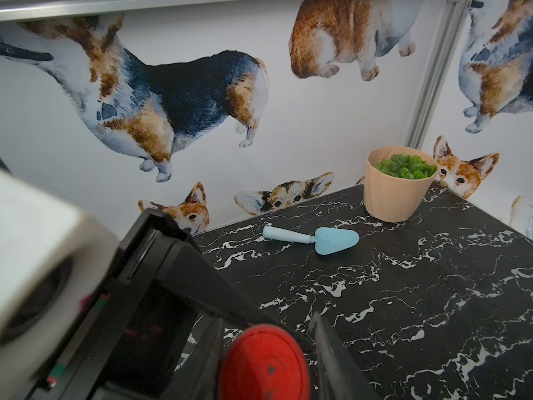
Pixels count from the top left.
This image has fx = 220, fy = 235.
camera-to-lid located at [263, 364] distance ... 79 mm
